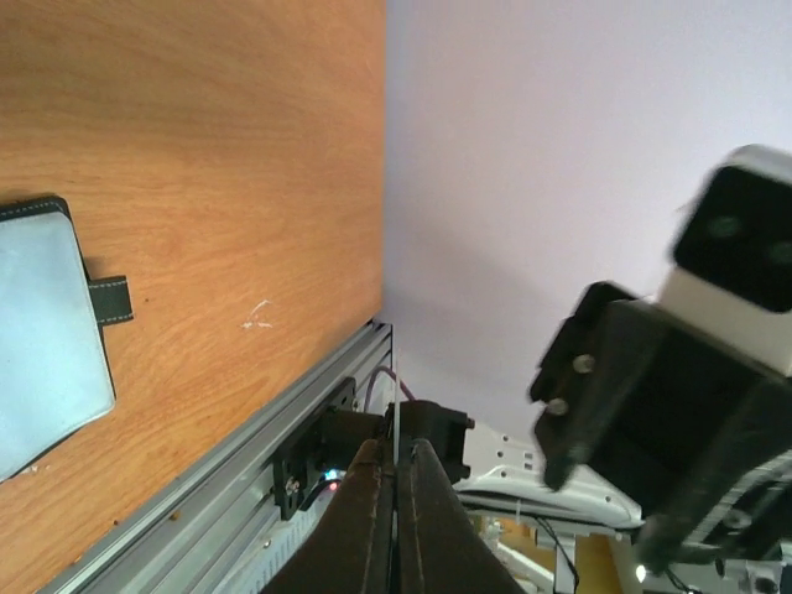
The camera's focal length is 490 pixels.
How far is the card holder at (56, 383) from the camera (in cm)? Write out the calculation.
Physical size ≈ 10.1 cm
Edges: (66, 203), (66, 437)
Size in the image = 437 - 203 = 234 px
Distance from the camera = focal length * physical size / size in the image = 490 * 10.1 / 234 = 21.1 cm
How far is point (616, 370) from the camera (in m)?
0.150
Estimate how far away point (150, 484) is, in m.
0.275
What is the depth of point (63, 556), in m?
0.222
